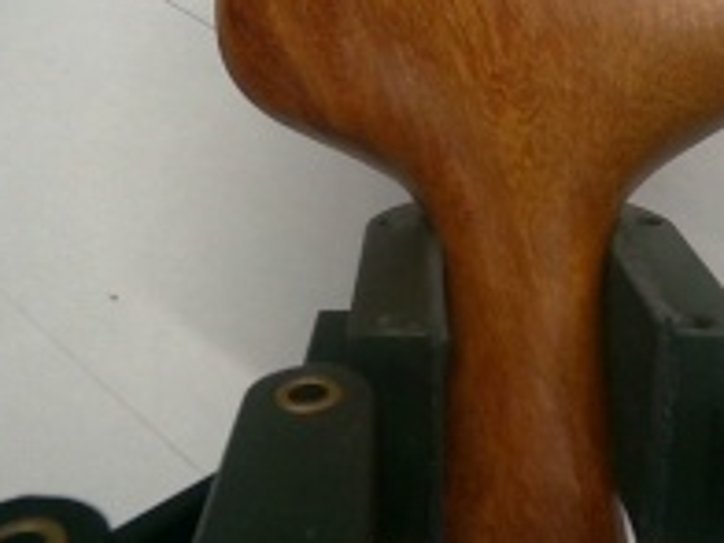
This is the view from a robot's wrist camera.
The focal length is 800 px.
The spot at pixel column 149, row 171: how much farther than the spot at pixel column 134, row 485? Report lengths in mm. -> 32
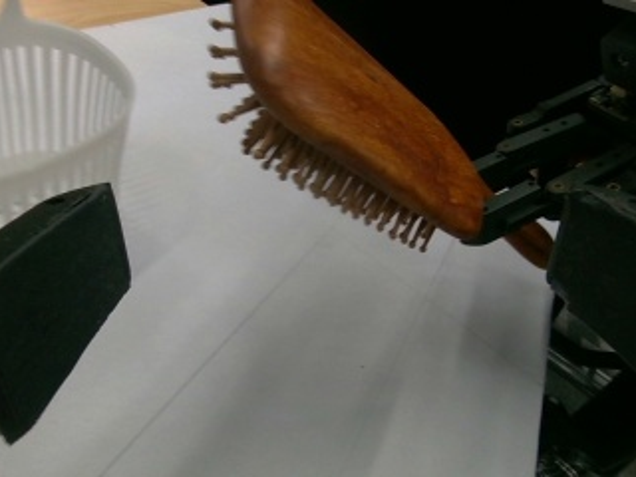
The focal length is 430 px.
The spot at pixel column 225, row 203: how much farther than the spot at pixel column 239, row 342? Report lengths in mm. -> 70
